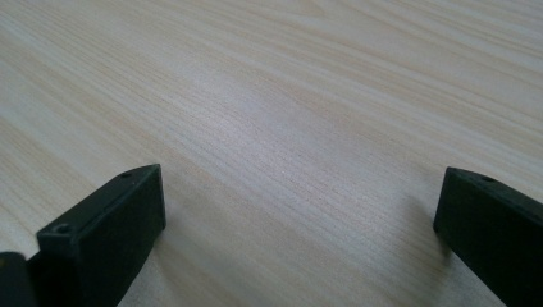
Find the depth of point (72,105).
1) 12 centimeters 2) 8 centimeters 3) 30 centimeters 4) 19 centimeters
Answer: 1
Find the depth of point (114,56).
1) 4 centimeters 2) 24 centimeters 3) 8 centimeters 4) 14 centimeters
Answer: 4
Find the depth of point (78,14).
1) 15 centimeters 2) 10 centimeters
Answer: 1
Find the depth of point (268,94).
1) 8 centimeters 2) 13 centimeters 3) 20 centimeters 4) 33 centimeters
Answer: 2
